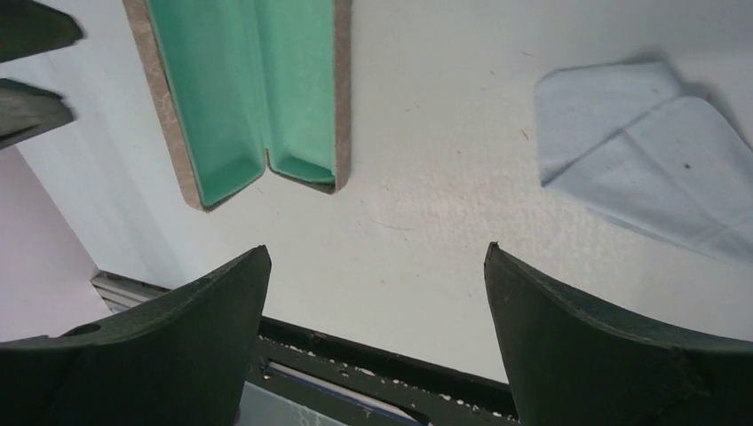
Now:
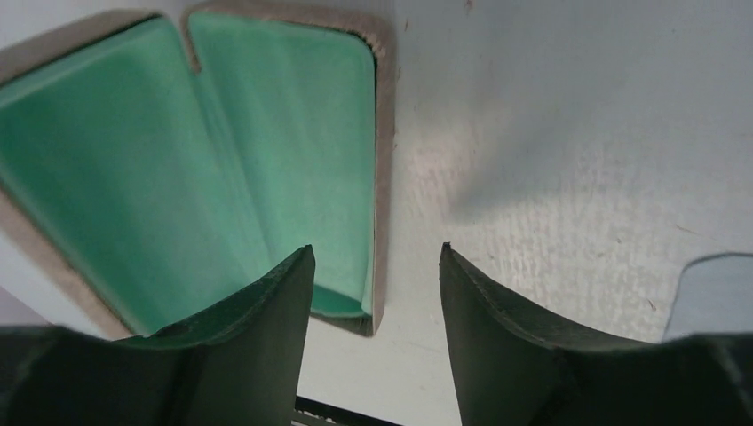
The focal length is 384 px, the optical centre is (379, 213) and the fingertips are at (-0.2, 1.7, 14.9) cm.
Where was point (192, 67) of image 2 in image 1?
out of view
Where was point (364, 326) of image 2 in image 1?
[331, 188]
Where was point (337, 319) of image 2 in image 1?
[313, 183]
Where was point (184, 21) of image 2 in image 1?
out of view
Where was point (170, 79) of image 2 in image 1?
out of view
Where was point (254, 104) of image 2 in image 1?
out of view
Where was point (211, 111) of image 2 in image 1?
out of view
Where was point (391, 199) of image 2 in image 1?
[351, 62]
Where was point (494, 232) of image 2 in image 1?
[416, 81]
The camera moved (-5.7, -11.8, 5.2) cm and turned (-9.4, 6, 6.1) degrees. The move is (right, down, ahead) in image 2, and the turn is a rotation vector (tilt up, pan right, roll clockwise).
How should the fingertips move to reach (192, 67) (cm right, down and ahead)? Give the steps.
Match in image 1: out of view, so can't triangulate
Estimated depth: about 13.8 cm
Right of the camera = (x - centre x) * depth / focal length = (192 - 379) * 13.8 / 384 = -6.7 cm
Down from the camera = (y - centre y) * depth / focal length = (67 - 213) * 13.8 / 384 = -5.2 cm
From the fingertips = (right, down, depth) - fingertips = (-6.7, -5.2, 13.8) - (-0.2, 1.7, 14.9) = (-6.5, -6.9, -1.1) cm
Would closing now pinch that exact spot? no
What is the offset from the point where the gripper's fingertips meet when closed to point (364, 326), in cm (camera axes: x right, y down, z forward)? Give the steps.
Match in image 1: (331, 188)
Lens distortion: small
Without the rotation = (331, 188) rotated by (9.4, -6, -6.1) degrees = (282, 130)
Parallax in y = 130 - 326 = -196 px
Pixels from centre = 130 - 213 = -83 px
Depth = (focal length * move down - pixels from centre * move ahead) / parallax = (384 * (-11.8) - (-83) * 5.2) / (-196) = (-4531.2 - (-431.6)) / (-196) = -4099.6 / (-196) = 20.9 cm
Right of the camera = (x - centre x) * depth / focal length = (364 - 379) * 20.9 / 384 = -0.8 cm
Down from the camera = (y - centre y) * depth / focal length = (326 - 213) * 20.9 / 384 = 6.2 cm
From the fingertips = (right, down, depth) - fingertips = (-0.8, 6.2, 20.9) - (-0.2, 1.7, 14.9) = (-0.6, 4.5, 6.0) cm
Would closing now pinch that exact spot? no
